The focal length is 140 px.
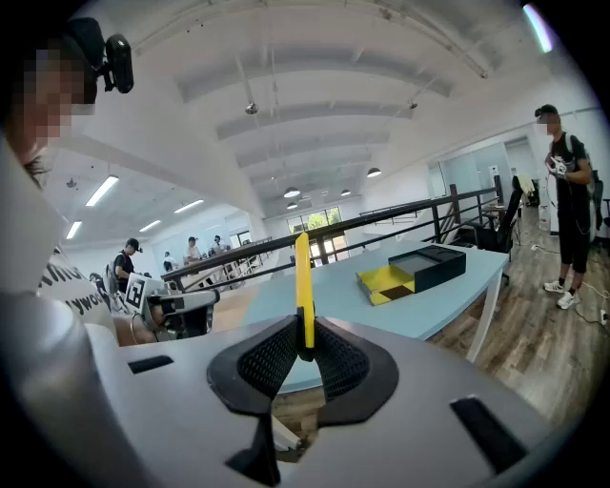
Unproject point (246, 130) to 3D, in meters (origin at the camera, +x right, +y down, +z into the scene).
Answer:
(-1.421, -2.789, 2.721)

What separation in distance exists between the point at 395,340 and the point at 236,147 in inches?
178.05

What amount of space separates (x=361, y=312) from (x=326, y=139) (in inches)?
192.29

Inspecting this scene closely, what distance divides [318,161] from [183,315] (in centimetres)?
560.3

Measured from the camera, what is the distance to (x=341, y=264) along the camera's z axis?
101.0 centimetres

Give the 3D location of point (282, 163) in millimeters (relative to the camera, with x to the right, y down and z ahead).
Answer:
(-774, -2760, 4317)

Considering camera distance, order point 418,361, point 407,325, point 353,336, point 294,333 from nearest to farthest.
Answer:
point 418,361
point 353,336
point 294,333
point 407,325

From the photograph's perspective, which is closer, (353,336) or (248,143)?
(353,336)

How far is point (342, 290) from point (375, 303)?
217 millimetres

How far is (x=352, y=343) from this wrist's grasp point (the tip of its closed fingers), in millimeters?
53

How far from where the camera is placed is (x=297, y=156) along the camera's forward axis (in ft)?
13.876

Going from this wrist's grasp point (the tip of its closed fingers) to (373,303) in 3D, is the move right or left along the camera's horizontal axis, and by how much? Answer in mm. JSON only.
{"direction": "right", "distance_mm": 225}

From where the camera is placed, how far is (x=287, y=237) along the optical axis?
113.2 centimetres

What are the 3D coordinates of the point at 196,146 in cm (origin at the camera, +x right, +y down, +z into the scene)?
(-190.8, -176.2, 184.2)

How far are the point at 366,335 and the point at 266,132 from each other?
4286 millimetres

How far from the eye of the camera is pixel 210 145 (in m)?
2.247

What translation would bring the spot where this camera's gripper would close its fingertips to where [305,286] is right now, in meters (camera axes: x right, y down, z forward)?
(0.007, -0.023, 0.002)

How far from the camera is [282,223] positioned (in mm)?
6748

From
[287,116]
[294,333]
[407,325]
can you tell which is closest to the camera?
[294,333]

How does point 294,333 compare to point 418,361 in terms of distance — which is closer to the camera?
point 418,361

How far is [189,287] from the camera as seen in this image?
1349mm

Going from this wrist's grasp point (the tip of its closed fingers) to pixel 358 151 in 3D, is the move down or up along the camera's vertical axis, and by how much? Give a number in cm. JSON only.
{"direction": "up", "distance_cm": 357.7}

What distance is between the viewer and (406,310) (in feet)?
1.149

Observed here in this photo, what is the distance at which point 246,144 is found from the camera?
3.171 meters

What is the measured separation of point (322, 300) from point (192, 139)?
10.001 feet

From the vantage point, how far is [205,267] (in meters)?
1.093

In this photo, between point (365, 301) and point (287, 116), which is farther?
point (287, 116)
